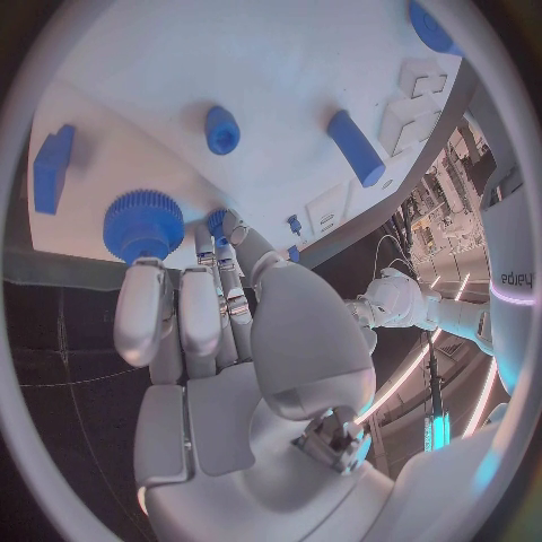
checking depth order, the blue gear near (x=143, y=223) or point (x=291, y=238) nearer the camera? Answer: Going with the blue gear near (x=143, y=223).
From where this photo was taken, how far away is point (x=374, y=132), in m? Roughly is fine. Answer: Its depth is about 0.09 metres.
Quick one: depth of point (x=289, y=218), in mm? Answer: 187 millimetres.
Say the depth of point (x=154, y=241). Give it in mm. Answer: I'd say 84 millimetres.
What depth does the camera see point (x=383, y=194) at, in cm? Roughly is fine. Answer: Maybe 24 centimetres.
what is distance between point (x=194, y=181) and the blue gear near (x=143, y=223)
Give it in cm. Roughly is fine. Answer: My estimate is 4 centimetres.
